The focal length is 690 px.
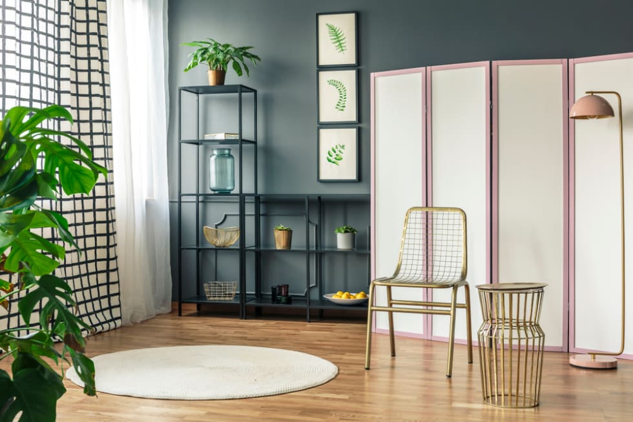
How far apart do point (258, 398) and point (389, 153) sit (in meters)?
2.03

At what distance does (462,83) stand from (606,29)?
4.01 feet

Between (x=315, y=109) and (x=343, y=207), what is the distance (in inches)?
30.8

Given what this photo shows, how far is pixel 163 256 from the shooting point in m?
5.41

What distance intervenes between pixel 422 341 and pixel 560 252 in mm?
1003

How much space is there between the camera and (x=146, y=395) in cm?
310

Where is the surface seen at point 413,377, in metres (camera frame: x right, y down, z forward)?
(0.48, 0.83, 3.44)

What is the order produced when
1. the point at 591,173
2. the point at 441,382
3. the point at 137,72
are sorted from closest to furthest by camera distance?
the point at 441,382, the point at 591,173, the point at 137,72

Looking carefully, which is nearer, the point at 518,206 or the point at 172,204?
the point at 518,206

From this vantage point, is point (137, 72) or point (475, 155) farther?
point (137, 72)

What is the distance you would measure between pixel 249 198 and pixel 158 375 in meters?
2.24

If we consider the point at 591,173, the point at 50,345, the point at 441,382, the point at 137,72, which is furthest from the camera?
the point at 137,72

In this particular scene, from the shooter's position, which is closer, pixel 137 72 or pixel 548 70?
pixel 548 70

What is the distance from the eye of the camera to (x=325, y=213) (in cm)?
530

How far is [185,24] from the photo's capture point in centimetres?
559

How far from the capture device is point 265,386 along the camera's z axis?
324 cm

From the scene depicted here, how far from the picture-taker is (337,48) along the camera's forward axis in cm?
521

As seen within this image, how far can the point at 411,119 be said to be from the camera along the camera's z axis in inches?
175

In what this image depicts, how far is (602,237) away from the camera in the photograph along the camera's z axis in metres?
3.94

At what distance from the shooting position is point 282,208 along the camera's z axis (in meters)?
5.40

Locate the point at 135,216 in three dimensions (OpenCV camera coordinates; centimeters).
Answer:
(-131, 4, 501)

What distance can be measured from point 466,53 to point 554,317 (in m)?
1.99

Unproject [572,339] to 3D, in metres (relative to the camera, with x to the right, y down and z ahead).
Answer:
(1.48, 0.75, 4.01)
